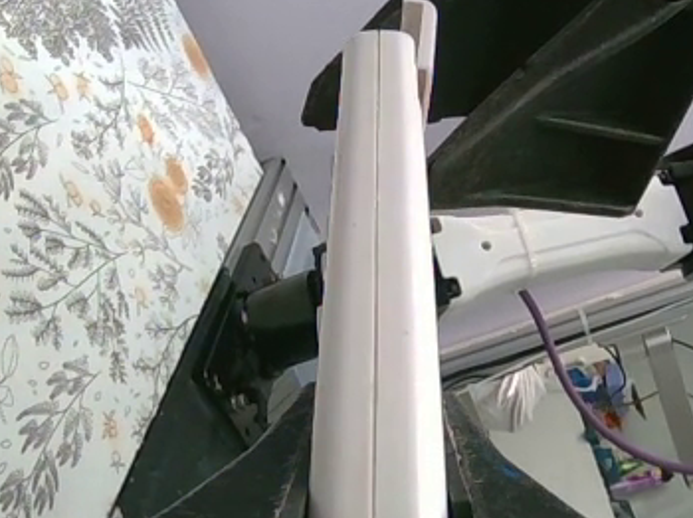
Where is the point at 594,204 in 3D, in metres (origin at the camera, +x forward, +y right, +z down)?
(0.222, 0.072, -0.016)

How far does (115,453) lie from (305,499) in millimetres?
303

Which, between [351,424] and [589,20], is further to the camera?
[589,20]

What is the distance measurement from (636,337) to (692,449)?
155 millimetres

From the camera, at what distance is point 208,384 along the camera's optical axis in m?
0.48

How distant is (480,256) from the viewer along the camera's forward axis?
0.53 metres

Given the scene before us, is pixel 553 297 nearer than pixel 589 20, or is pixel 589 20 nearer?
pixel 589 20

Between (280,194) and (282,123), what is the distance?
2.86 inches

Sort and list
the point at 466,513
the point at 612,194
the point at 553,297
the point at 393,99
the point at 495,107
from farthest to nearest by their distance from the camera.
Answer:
the point at 553,297
the point at 612,194
the point at 495,107
the point at 393,99
the point at 466,513

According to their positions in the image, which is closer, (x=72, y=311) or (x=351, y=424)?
(x=351, y=424)

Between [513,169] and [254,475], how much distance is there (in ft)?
0.41

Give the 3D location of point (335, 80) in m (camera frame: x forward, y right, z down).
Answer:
(0.203, -0.002, -0.046)

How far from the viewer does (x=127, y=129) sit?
515 mm

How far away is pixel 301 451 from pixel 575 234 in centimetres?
45.8

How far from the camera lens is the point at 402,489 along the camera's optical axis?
0.09m

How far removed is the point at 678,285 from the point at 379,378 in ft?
2.67

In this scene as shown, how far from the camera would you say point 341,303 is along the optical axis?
0.361 feet

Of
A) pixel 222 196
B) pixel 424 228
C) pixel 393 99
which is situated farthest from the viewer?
pixel 222 196

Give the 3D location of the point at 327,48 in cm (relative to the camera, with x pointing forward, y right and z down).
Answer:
(75.6, -1.7, -20.0)

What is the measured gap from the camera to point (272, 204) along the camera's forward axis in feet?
2.43

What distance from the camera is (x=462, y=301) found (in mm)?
521

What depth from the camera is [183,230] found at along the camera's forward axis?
0.54 meters

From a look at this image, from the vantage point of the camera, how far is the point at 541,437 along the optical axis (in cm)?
336.1
